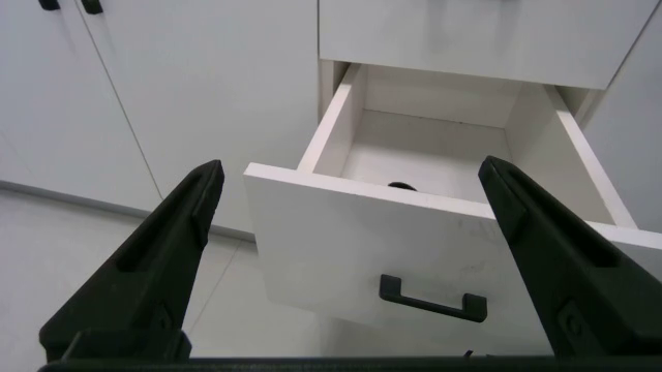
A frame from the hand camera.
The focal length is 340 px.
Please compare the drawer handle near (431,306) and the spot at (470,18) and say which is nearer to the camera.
the drawer handle near (431,306)
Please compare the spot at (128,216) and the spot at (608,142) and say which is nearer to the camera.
the spot at (608,142)
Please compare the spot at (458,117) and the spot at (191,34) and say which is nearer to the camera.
the spot at (191,34)
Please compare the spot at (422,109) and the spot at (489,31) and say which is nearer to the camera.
the spot at (489,31)
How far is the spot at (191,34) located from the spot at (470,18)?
roughly 0.393 metres
